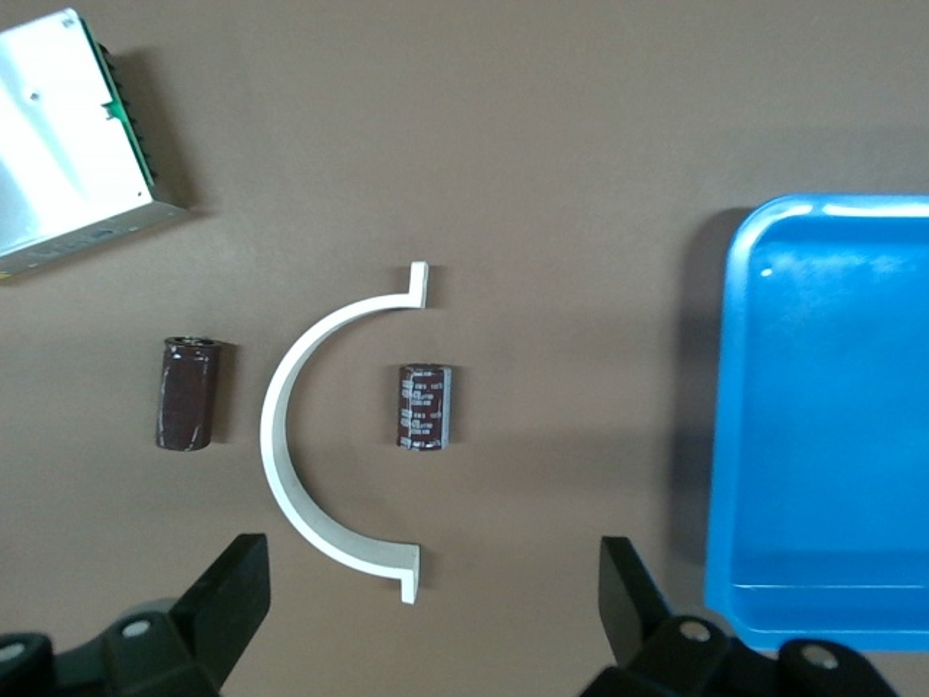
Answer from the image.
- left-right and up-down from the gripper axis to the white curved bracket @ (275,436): left by 10.1 cm; up by 0.2 cm
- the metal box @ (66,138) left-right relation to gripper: left
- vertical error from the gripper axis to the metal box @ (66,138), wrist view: up by 16.0 cm
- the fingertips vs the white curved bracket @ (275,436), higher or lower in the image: lower
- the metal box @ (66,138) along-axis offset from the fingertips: 13.1 cm
